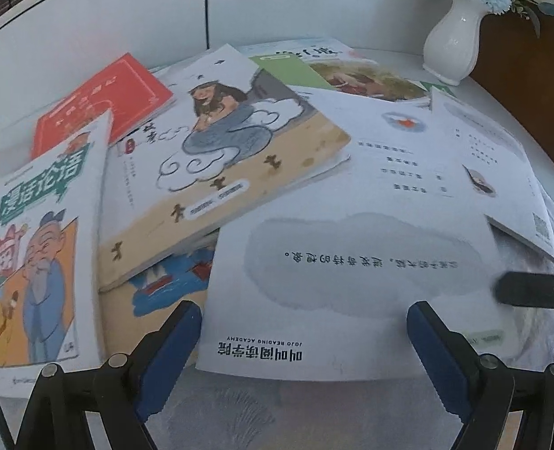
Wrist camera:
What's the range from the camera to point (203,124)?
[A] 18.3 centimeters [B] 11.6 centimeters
A
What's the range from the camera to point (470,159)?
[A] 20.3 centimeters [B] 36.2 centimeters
A
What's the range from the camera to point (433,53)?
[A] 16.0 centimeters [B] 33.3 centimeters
B
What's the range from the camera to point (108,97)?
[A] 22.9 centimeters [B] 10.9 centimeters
A
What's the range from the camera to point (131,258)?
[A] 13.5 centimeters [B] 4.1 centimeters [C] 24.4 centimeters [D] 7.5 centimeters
A
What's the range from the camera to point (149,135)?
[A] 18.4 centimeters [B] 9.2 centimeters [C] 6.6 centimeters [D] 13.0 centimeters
A
